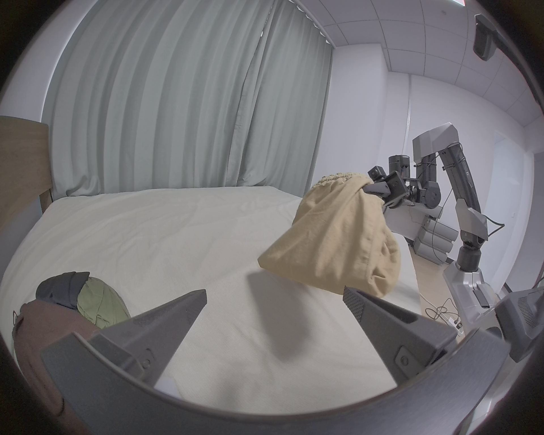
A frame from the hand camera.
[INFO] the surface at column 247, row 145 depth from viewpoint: 4 ft
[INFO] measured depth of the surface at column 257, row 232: 2 ft
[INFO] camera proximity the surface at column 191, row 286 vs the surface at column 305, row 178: the surface at column 191, row 286
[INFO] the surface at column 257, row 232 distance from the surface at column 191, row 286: 1 ft
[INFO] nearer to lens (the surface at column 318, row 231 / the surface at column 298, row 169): the surface at column 318, row 231
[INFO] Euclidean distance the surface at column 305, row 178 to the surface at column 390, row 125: 6 ft
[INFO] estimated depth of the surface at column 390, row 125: 6 ft
